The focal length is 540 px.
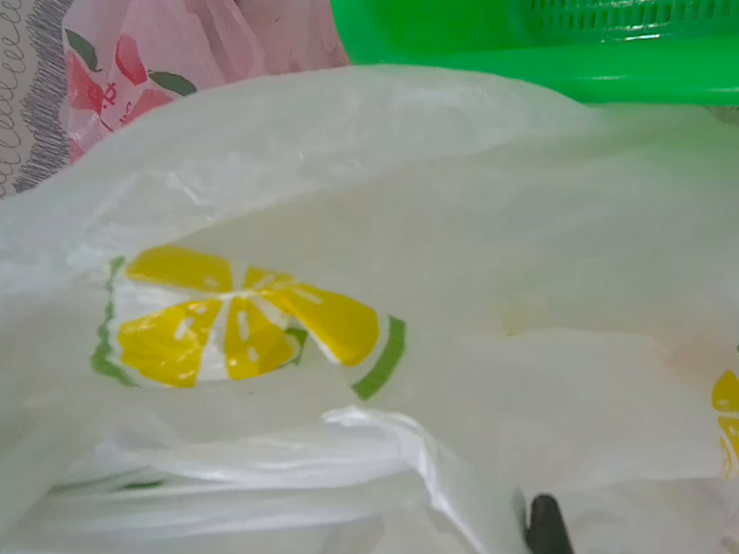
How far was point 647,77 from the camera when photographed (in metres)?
0.131

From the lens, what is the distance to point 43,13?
0.569 metres

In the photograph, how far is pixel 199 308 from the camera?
119 millimetres

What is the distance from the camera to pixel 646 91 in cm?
13.3

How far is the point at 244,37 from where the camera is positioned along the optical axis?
1.384 feet

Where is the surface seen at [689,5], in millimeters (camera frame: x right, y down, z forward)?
(139, -112, 200)

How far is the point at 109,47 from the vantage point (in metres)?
0.449

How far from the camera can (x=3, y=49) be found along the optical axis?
56.2cm

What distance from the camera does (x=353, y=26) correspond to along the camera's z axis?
0.243m

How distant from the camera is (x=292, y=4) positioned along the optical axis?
466mm
